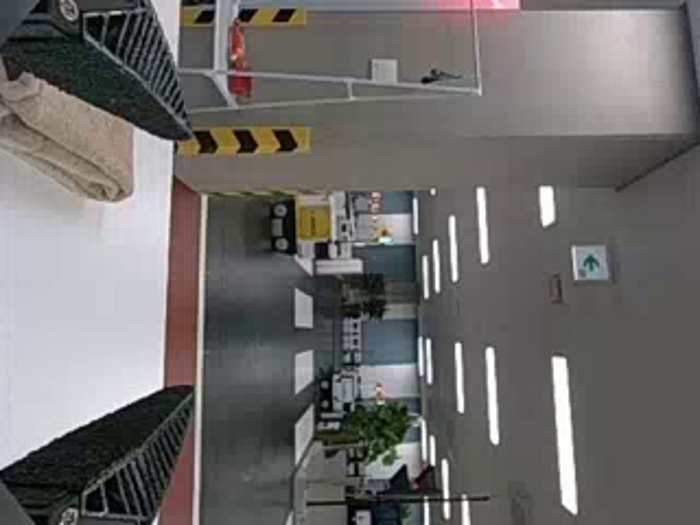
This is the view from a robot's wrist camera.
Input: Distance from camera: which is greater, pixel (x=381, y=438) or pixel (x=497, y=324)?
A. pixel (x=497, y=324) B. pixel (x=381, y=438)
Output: B
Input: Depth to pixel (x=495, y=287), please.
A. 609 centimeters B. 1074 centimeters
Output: A
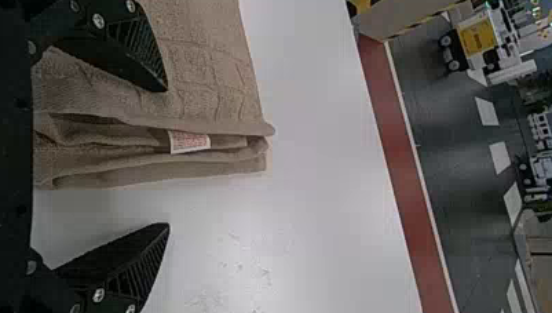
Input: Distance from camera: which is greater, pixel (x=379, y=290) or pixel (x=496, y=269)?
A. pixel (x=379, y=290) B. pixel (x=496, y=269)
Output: B
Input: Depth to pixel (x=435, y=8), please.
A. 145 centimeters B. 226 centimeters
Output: B
